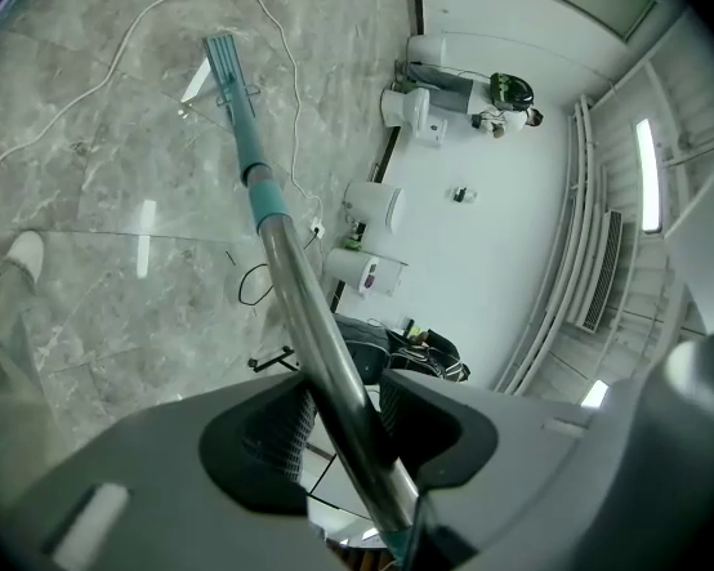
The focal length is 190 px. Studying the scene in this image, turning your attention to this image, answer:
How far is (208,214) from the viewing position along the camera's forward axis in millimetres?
574

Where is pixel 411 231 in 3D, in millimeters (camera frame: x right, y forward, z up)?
(683, 2327, 669)

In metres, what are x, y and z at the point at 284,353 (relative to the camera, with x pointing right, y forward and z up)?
(-0.678, 1.707, -0.648)

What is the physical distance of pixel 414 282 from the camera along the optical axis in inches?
94.36

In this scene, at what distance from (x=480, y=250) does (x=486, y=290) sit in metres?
0.494

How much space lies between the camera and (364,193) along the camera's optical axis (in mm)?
1598

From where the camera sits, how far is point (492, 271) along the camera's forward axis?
212.6 cm

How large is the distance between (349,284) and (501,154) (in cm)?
254.8

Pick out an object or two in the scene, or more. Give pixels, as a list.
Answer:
- silver pole [309,300]

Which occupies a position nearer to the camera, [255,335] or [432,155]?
[255,335]

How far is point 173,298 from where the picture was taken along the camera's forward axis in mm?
547

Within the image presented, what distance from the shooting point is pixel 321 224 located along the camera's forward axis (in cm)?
148.2

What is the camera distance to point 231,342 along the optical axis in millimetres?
954

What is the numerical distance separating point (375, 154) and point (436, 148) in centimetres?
72.5

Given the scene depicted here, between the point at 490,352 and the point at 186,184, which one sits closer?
the point at 186,184

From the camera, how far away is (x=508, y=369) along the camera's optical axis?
212.7 cm

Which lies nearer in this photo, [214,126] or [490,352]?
[214,126]

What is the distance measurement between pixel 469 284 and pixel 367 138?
1.987m
